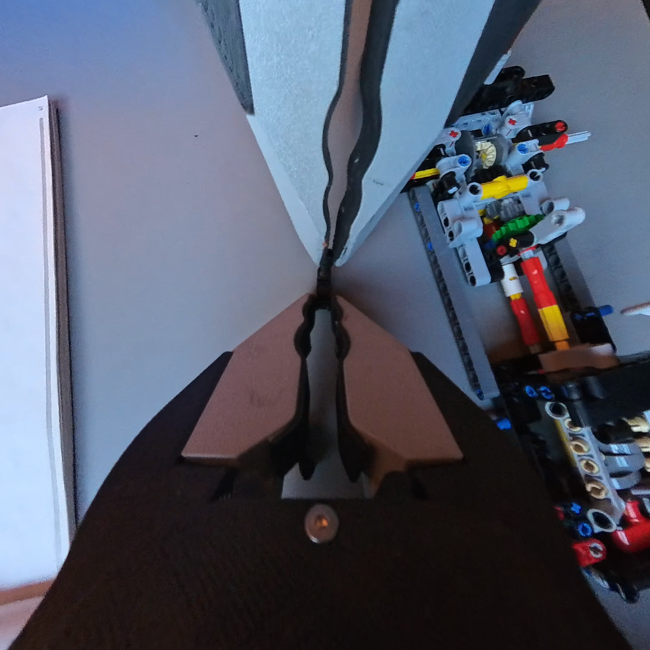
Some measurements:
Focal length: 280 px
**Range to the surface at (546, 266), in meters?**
around 0.150 meters

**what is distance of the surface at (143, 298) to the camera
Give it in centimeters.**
around 15.3 centimeters

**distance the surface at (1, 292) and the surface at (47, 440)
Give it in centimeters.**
around 8.1 centimeters

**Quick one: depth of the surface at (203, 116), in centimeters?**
around 17.3 centimeters

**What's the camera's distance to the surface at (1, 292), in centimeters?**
around 14.7 centimeters

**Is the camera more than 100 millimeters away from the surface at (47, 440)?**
yep

